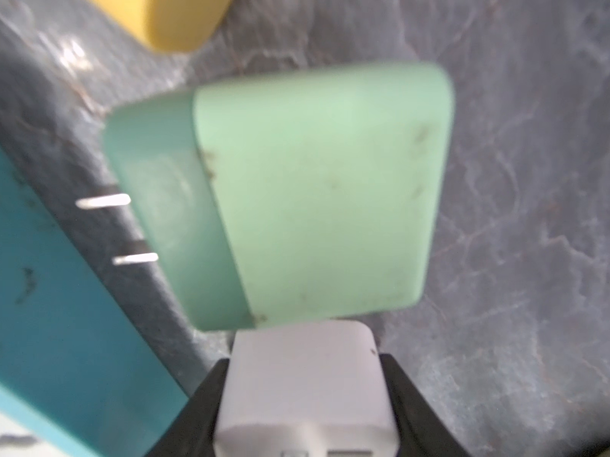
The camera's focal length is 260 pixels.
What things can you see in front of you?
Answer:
A green plug-like block with two prongs, a blue object, part of a yellow object, and a pale gripper part.
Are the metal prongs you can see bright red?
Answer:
No, they're silvery.
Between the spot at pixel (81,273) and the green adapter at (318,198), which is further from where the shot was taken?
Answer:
the spot at pixel (81,273)
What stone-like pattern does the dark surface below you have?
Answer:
Marbled
